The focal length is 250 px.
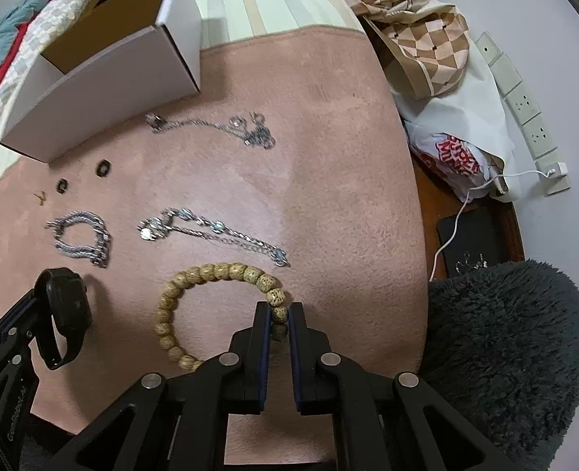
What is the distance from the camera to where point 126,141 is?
0.15 meters

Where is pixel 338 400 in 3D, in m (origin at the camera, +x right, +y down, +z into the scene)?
(0.014, 0.046, 0.059)

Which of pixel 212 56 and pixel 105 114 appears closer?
pixel 105 114

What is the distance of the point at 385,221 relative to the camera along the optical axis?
0.14m

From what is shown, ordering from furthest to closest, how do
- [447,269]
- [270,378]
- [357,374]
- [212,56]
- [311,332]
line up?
[447,269], [212,56], [270,378], [311,332], [357,374]

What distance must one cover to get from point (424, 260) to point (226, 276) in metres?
0.12

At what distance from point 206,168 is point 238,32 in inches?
5.48

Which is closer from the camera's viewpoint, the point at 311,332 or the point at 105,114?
the point at 311,332

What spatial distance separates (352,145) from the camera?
0.491 ft

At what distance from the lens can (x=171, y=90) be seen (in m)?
0.15

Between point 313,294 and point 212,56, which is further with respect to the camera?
point 212,56

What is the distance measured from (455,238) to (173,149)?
2.141ft

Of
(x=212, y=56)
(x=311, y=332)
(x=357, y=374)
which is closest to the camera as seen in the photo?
(x=357, y=374)

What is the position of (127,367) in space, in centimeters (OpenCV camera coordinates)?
(-11.3, 9.2, 13.2)

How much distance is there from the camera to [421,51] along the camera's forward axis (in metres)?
0.43

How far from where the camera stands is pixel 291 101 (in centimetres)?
15.5

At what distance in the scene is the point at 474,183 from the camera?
0.46 metres

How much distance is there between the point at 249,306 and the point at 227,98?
0.458ft

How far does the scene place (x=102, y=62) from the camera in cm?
9.5

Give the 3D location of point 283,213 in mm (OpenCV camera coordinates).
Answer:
(-3, -13, 144)

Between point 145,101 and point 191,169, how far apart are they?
7.3cm

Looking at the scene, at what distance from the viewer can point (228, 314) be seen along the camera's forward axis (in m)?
0.14

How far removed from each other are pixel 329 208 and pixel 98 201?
16.7 cm
